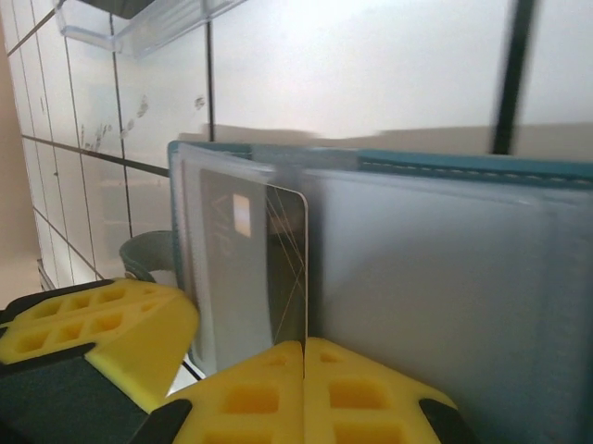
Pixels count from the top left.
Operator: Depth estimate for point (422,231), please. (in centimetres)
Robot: 6.7
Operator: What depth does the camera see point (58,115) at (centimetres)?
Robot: 31.3
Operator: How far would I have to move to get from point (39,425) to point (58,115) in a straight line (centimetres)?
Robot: 28.4
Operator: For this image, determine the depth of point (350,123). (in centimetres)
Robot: 8.8
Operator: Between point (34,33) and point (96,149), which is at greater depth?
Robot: point (34,33)
